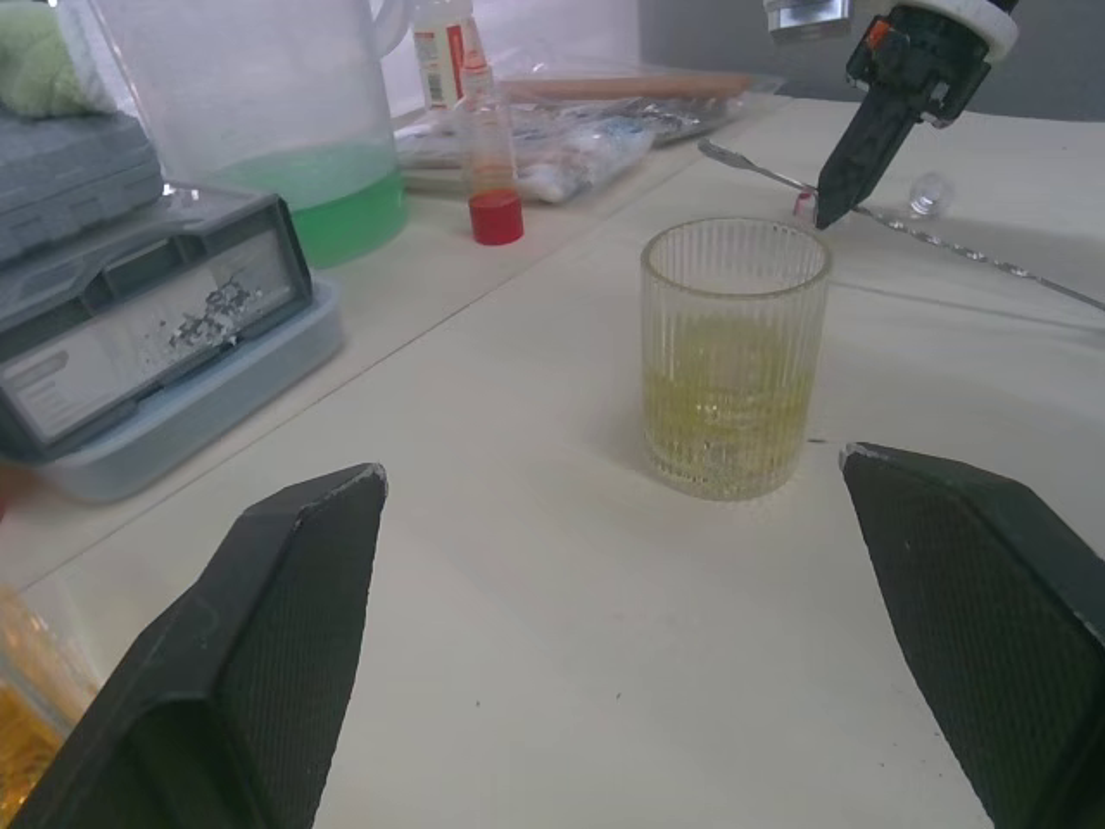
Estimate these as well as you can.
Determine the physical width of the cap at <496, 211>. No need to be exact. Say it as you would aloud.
thirty-six millimetres
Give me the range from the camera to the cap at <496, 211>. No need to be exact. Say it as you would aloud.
four hundred seventy-six millimetres
